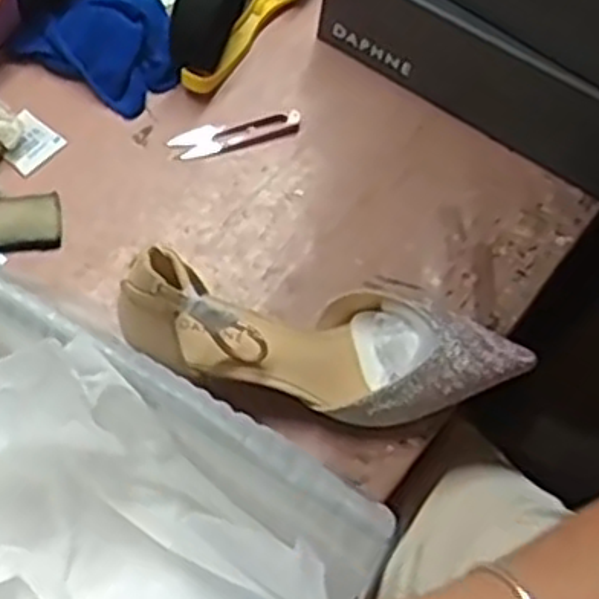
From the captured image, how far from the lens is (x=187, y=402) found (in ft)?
1.699

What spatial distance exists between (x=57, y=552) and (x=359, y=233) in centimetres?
30.9

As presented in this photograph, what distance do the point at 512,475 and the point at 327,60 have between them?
346 mm

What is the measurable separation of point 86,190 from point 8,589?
0.339 metres

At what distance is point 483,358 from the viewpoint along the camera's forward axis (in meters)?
0.619

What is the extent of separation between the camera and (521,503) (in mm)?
659

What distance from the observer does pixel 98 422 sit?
510 millimetres

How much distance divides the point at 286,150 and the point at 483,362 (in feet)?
0.722

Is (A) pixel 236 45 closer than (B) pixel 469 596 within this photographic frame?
No

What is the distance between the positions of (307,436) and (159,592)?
132 millimetres

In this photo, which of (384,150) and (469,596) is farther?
(384,150)

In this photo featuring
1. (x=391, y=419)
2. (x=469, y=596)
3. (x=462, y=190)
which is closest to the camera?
(x=469, y=596)

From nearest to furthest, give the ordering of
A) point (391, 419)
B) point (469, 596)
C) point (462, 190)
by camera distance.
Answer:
point (469, 596) → point (391, 419) → point (462, 190)

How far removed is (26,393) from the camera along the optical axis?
0.503 metres

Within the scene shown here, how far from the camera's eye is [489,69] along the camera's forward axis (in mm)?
687

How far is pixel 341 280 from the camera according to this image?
0.675 meters

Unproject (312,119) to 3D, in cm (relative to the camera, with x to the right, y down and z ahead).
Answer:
(1.0, -14.3, 73.2)

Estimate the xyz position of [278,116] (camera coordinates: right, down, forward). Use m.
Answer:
(-0.016, -0.144, 0.723)

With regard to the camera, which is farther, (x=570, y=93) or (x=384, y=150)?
(x=384, y=150)

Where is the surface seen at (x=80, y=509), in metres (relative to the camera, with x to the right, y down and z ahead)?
(-0.131, 0.124, 0.550)

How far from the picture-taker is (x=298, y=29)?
2.525 feet

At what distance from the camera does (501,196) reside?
0.711 metres

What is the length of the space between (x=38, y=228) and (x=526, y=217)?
356mm
